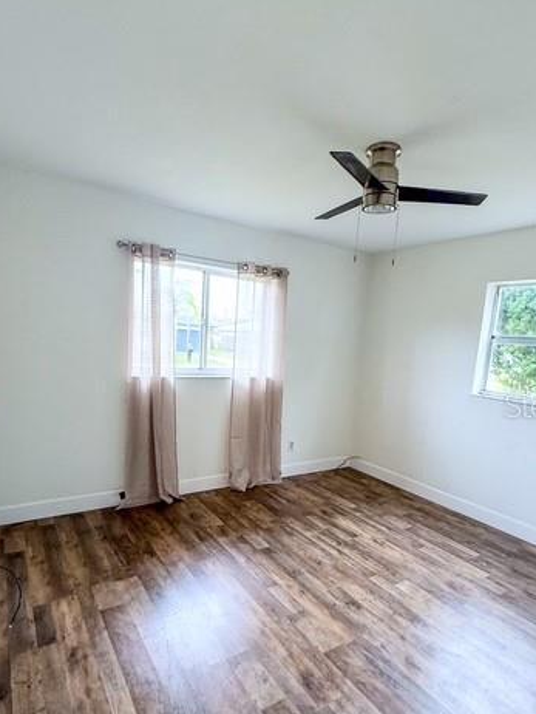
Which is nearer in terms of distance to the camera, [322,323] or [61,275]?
[61,275]

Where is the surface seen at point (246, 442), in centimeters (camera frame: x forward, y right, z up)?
(385, -20, -85)

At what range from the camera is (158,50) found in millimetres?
1628

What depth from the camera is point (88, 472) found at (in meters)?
3.18

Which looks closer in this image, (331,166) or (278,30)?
(278,30)

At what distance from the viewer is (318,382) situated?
4.44m

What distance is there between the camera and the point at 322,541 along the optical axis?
2.88 m

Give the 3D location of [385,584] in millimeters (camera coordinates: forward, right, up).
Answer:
(2353, 731, -1426)

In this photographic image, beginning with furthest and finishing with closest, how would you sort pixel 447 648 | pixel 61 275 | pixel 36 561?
pixel 61 275 > pixel 36 561 > pixel 447 648

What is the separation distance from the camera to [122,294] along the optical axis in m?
3.28

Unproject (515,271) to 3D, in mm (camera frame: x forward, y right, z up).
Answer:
(3322, 1992, 661)

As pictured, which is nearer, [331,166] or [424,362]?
[331,166]

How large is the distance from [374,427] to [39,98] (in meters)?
3.86

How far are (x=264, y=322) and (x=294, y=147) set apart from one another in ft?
6.00

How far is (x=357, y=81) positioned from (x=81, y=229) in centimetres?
223

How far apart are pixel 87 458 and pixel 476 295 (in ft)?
11.6

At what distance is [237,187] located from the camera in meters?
2.90

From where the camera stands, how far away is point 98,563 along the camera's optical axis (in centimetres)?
246

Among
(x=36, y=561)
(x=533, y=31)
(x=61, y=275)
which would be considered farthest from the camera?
(x=61, y=275)

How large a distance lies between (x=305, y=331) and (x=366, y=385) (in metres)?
1.02

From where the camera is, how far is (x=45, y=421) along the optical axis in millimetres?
3023

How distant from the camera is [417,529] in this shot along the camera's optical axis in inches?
124

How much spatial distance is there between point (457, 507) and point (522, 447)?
821mm
